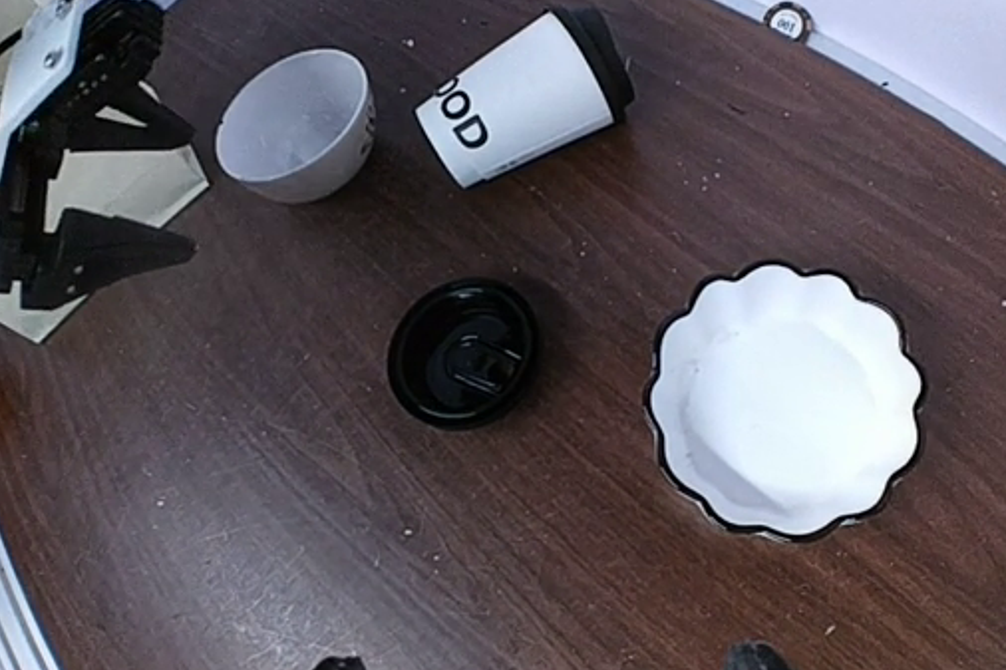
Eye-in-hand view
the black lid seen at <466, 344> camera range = 0.39 metres
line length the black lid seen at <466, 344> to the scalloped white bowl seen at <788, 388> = 0.18 metres
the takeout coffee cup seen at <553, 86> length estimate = 0.12 metres
